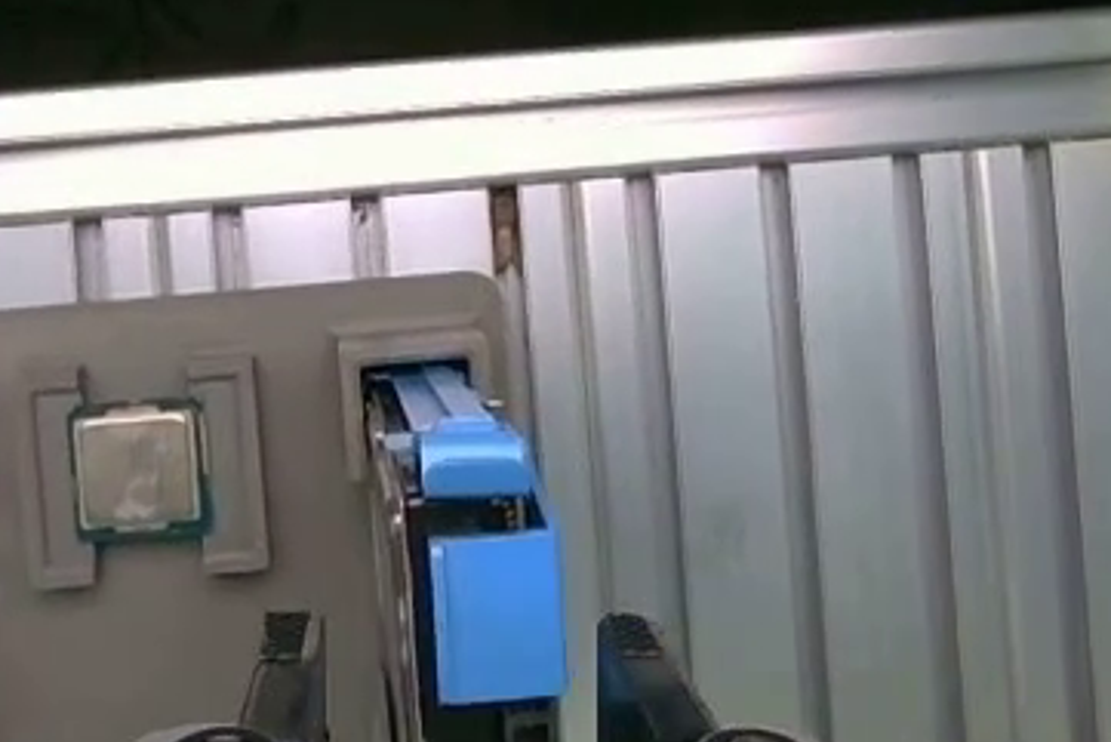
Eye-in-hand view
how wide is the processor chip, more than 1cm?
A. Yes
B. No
A.
